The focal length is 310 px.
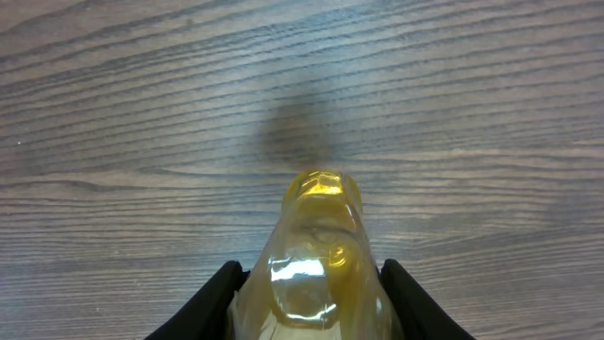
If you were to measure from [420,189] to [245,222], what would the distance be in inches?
5.53

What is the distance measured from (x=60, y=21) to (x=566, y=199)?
402mm

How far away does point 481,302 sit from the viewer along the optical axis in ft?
0.877

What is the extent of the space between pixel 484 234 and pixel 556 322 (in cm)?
11.7

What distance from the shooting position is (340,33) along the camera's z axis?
8.42 inches

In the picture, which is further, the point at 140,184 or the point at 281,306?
the point at 140,184

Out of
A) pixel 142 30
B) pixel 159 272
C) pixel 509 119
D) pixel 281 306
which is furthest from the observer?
pixel 159 272

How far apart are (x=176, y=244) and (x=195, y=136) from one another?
0.294 feet

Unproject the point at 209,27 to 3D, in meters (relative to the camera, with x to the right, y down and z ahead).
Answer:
(-0.065, -0.099, 0.211)

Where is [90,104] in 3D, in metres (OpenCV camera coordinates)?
(-0.154, -0.048, 0.220)

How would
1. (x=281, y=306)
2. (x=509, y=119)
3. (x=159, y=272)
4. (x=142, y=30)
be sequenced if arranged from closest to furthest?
(x=281, y=306), (x=142, y=30), (x=509, y=119), (x=159, y=272)

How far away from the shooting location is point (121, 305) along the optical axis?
0.258 metres

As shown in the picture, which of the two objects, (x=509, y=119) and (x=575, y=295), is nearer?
(x=509, y=119)

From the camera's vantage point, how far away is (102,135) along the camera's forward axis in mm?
225

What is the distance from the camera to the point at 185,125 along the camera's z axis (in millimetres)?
225

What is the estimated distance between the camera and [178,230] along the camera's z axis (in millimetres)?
244

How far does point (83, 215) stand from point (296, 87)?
0.194 meters

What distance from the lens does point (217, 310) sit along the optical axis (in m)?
0.073

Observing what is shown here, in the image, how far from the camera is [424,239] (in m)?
0.252

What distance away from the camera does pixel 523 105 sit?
22.9cm

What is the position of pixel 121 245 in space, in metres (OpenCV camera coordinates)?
(-0.147, 0.060, 0.246)

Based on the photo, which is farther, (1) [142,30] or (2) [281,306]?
(1) [142,30]

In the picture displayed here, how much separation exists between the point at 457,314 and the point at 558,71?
0.212m
